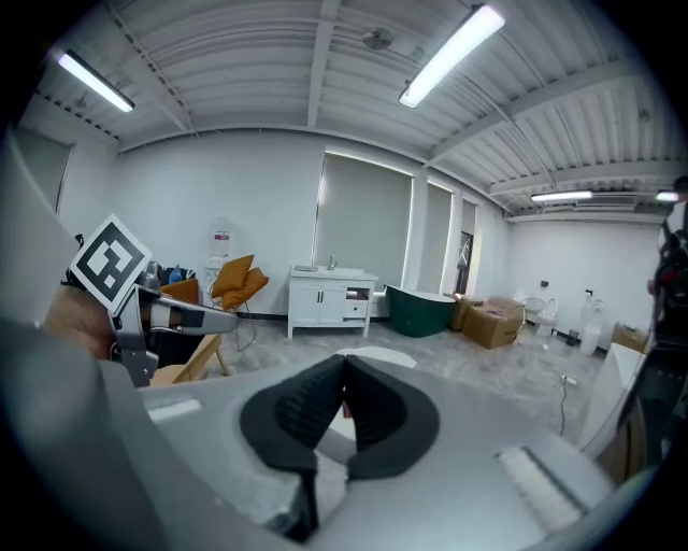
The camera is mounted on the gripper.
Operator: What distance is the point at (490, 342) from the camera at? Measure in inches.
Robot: 63.2 in
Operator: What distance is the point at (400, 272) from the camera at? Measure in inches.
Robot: 97.0 in
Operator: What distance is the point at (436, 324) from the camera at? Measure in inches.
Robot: 79.1 in
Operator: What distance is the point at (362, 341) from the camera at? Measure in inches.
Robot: 70.7 in
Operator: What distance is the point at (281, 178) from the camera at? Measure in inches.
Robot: 71.5 in
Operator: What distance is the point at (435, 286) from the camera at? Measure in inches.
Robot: 107.2 in
